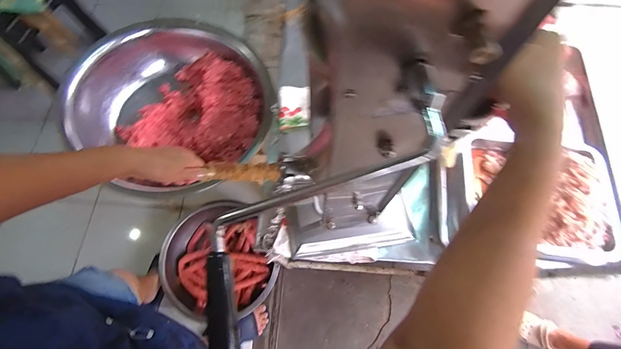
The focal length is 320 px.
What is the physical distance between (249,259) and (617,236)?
1.062 meters

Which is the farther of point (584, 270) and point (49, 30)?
point (49, 30)

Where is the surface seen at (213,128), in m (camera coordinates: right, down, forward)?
(-0.298, -0.142, 0.968)

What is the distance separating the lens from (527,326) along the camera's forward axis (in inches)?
48.88

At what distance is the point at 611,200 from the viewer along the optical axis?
666 millimetres

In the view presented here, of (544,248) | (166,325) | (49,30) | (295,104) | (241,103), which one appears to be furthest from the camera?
(49,30)

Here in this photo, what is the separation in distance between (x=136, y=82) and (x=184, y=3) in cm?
110.7

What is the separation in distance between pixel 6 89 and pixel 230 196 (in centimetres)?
133.5

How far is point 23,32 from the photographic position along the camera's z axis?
118.9 cm

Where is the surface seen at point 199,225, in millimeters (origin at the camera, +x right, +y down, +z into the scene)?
(-463, 212, 1321)

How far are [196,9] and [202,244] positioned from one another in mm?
1416

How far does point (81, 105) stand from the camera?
0.947 metres

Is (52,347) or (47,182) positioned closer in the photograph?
(52,347)

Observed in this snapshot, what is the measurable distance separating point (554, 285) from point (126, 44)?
6.125 feet

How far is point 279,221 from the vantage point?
706mm

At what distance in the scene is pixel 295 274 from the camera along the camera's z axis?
135.2 centimetres

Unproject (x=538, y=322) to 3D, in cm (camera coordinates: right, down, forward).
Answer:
(89.1, 57.8, 123.3)

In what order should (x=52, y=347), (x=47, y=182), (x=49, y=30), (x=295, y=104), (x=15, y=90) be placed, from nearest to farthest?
(x=52, y=347)
(x=47, y=182)
(x=295, y=104)
(x=49, y=30)
(x=15, y=90)

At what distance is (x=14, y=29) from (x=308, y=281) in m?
1.482

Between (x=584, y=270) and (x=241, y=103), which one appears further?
(x=241, y=103)

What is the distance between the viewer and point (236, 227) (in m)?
1.247

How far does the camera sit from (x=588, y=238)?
0.638 m

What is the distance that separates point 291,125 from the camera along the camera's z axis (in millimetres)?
783
